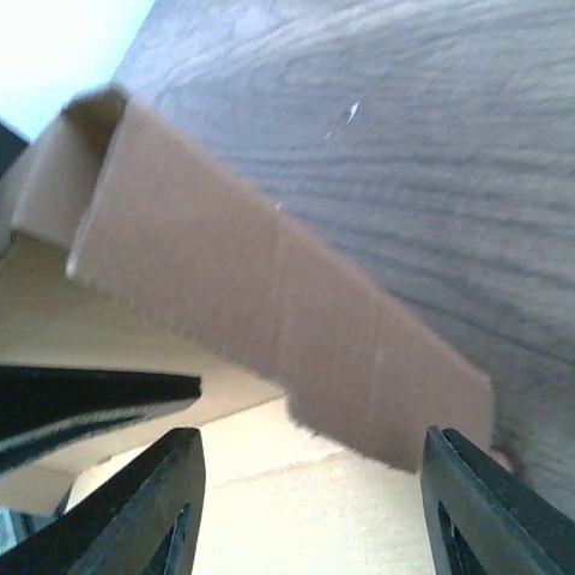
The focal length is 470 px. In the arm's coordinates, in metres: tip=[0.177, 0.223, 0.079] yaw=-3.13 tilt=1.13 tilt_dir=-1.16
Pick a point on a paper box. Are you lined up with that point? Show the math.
Paper box: pixel (261, 289)
Going straight down, the gripper lands at: (460, 493)
Offset right in the image: about 0.010 m, ignoring height (the point only appears left of the landing spot because of the viewpoint)
Offset up in the image: about 0.023 m
Image right, in the arm's axes = (cos(yaw), sin(yaw)) = (cos(-3.13), sin(-3.13)) = (-1.000, -0.012)
Image up, in the arm's axes = (-sin(yaw), cos(yaw)) = (0.012, -1.000)
Move = offset right * image right + offset up * image up = 0.010 * (-1.000, -0.012) + 0.023 * (0.012, -1.000) = (-0.010, -0.023) m
Goal = tip + move = (0.177, 0.223) + (-0.010, -0.023) = (0.167, 0.200) m
Length of the move = sqrt((-0.010)^2 + (-0.023)^2) = 0.025 m
Lined up (within 0.02 m)? 0.025 >= 0.02, so no
